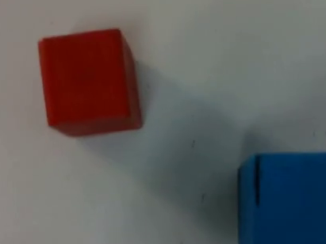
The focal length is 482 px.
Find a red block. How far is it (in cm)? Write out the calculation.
Pixel: (87, 77)
Edge pixels: (82, 33), (97, 134)
Apparent size = sqrt((97 - 82)^2 + (134 - 33)^2) = 102 px
Actual size ≈ 3.8 cm
Depth = focal length * actual size / apparent size = 482 * 3.8 / 102 = 18.0 cm
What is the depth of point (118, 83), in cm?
16.8
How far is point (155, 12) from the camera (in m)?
0.199
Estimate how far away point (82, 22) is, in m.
0.198
